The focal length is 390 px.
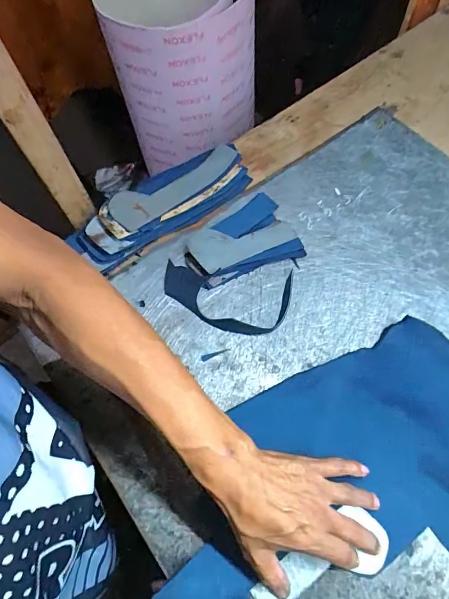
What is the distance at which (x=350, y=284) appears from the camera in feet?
1.661

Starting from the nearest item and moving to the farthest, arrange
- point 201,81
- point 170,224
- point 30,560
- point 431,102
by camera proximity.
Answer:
1. point 30,560
2. point 170,224
3. point 431,102
4. point 201,81

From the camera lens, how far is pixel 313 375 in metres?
0.448

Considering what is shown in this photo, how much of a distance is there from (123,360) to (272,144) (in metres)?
0.440

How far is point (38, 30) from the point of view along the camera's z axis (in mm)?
1059

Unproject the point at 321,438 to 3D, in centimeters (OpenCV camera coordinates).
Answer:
(10.4, 14.8, 42.2)

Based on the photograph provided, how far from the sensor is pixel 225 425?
33.8 cm

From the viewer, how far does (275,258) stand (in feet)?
1.700

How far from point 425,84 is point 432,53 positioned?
79mm

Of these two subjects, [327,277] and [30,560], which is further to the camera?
[327,277]

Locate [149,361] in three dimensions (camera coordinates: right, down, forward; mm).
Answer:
(-60, 49, 316)

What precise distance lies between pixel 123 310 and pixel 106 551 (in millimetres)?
293

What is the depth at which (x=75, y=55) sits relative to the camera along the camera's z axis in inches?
41.26

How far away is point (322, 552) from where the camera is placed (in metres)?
0.333

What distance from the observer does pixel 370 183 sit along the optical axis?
569 mm

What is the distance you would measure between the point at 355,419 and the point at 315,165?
35.9cm

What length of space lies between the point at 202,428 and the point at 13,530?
145 mm

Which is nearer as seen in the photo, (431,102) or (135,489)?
(135,489)

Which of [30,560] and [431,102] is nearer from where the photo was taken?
[30,560]

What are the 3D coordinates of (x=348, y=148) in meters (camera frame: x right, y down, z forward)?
(0.188, -0.229, 0.596)

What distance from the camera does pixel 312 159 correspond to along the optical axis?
1.911 feet

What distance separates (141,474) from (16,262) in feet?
0.854

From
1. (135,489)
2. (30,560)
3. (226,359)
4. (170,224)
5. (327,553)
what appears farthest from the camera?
(170,224)
